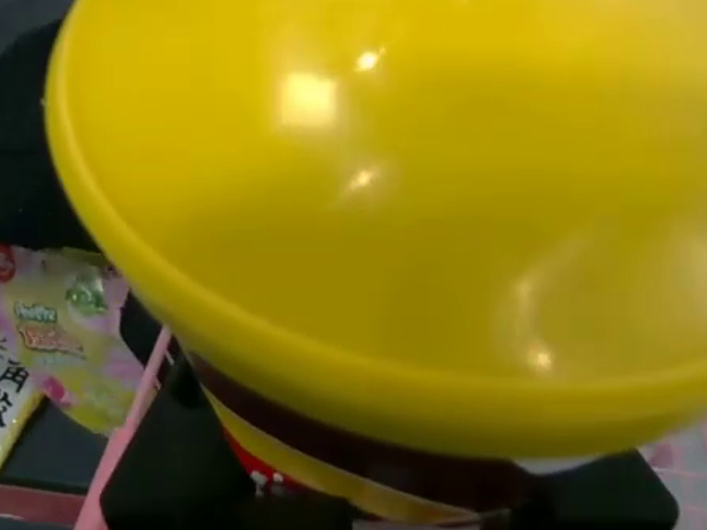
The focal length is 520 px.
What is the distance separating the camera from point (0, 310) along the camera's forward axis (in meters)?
0.44

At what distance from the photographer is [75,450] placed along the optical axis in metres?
0.50

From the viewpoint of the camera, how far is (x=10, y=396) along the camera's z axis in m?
0.52

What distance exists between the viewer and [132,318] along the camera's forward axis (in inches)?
14.80

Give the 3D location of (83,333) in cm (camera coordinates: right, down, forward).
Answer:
(-21.9, 5.5, 40.6)

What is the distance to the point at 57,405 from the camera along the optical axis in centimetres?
48.9

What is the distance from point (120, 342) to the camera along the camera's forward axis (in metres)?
0.40

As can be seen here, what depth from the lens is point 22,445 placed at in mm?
505

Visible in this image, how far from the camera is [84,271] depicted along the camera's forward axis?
1.310 ft

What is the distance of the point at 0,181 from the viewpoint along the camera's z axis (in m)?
0.59

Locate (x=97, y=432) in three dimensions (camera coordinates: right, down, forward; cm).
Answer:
(-25.5, 16.8, 49.8)
